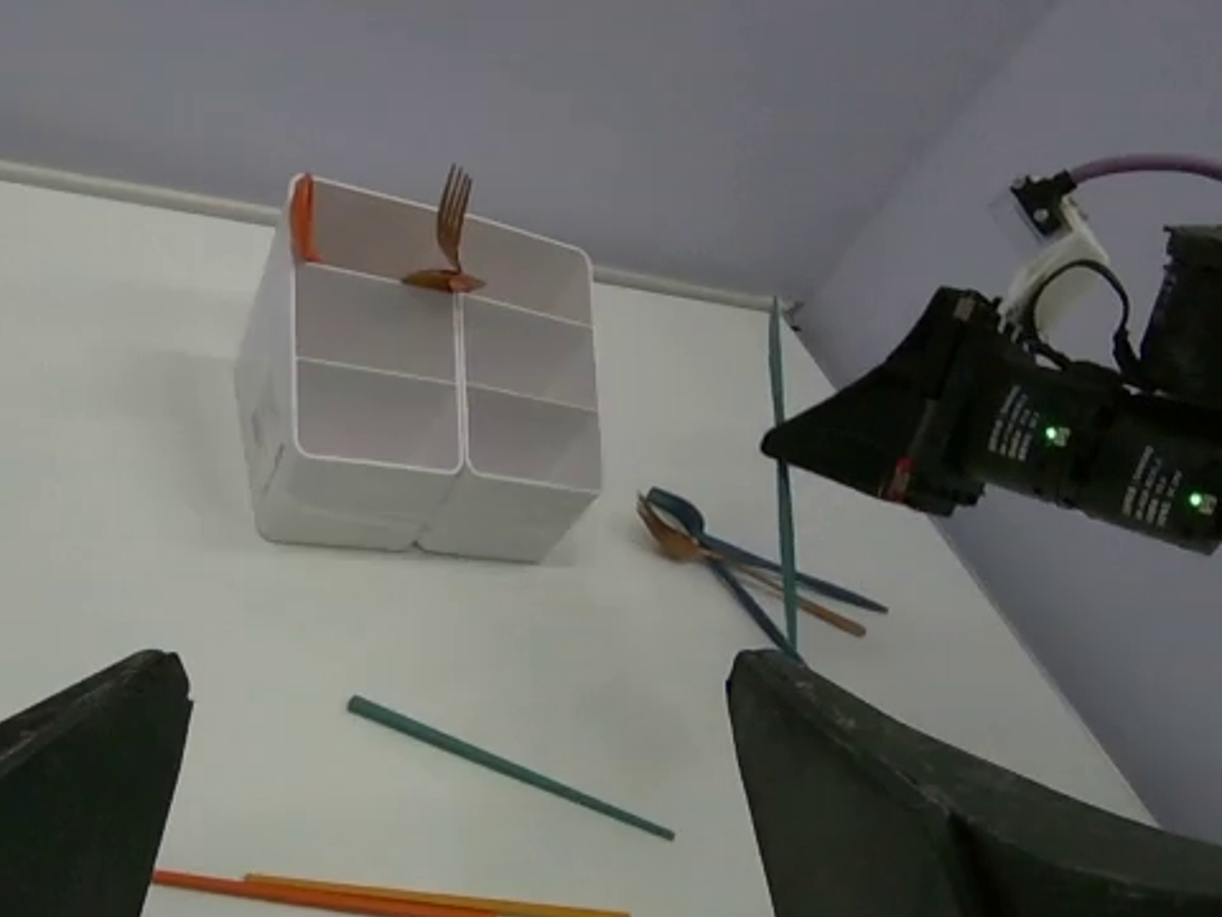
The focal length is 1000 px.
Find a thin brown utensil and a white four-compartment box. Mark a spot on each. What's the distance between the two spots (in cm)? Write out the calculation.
Thin brown utensil: pixel (678, 546), depth ≈ 68.1 cm
White four-compartment box: pixel (413, 419), depth ≈ 53.5 cm
Difference across the image ≈ 18.1 cm
Depth difference = 68.1 - 53.5 = 14.6 cm
Total distance = √(difference across the image² + depth difference²) = √(18.1² + 14.6²) = 23.3 cm
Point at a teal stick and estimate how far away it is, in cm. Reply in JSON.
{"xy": [362, 706], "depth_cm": 49.1}
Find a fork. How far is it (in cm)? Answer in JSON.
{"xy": [451, 278], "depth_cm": 54.5}
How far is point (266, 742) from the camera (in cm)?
45.9
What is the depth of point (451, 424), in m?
0.539
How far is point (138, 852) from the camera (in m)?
0.130
